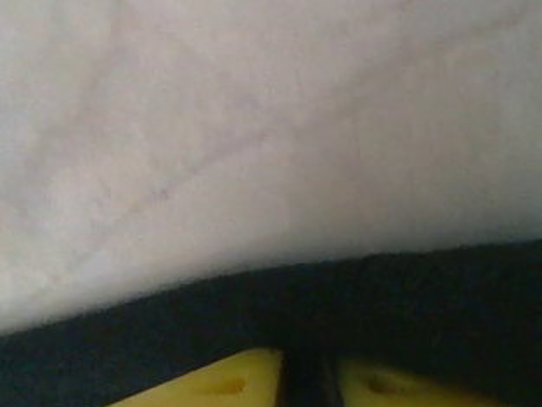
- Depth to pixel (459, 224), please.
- 3.1 inches
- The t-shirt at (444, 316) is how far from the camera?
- 3.1 inches
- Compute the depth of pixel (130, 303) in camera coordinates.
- 4.2 inches
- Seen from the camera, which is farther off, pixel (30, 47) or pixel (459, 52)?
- Pixel (30, 47)
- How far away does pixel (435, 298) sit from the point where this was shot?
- 3.1 inches
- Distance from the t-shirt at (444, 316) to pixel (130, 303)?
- 2.0 inches
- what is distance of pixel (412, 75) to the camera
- 2.8 inches
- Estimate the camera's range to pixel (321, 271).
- 3.5 inches
